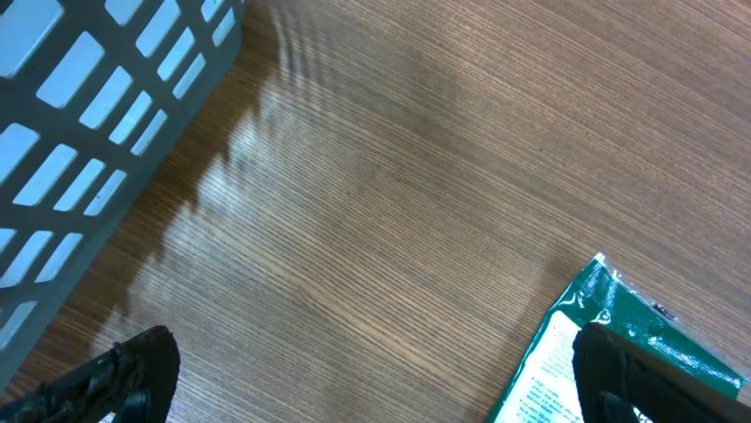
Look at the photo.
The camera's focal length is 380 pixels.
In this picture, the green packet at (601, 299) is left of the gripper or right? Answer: Right, that's it.
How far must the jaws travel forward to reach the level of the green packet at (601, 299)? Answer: 0.128 m along the approach axis.
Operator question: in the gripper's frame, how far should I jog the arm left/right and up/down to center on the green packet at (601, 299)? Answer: The gripper should go 0.149 m to the right and 0.088 m down.
